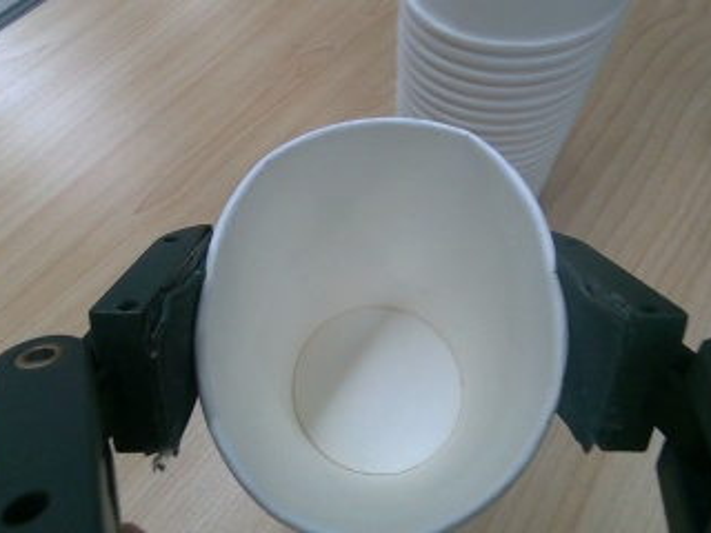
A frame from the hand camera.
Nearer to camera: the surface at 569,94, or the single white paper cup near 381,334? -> single white paper cup near 381,334
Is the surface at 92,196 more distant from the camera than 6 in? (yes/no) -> yes
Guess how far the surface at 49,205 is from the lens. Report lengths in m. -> 0.248
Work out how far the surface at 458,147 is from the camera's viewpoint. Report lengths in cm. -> 10.1
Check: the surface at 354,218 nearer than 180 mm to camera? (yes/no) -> yes
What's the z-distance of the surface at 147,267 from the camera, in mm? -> 83
